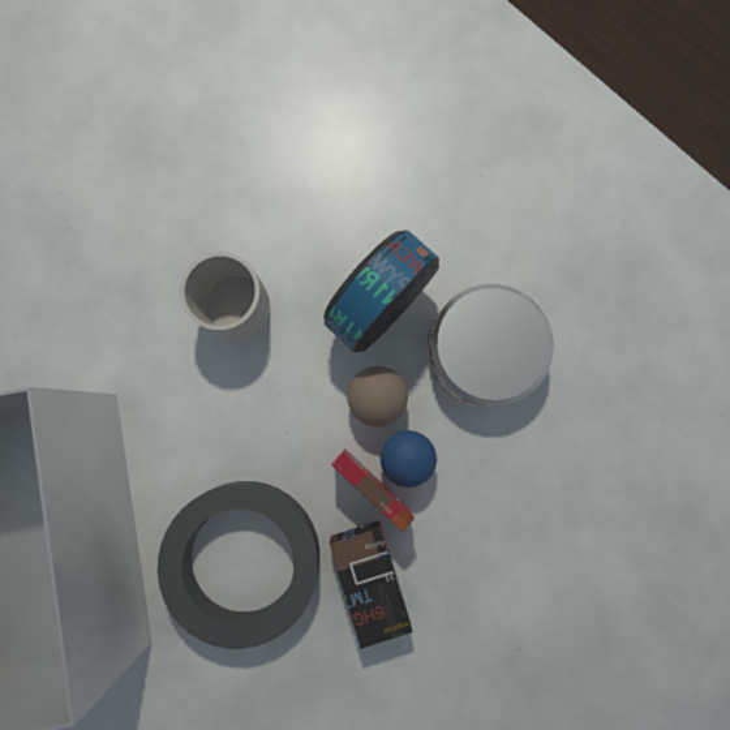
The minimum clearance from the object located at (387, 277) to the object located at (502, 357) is 2 cm.
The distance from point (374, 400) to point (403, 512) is 8 cm.
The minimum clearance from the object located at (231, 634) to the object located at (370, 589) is 1 cm.
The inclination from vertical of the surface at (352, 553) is 90 deg.
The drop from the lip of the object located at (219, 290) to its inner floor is 5 cm.
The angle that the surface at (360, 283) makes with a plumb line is 74 deg.
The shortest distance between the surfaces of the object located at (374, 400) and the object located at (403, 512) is 2 cm.
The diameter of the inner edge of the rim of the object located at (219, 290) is 5 cm.
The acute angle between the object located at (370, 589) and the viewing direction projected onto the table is 20 deg.
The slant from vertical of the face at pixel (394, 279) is 85 deg.
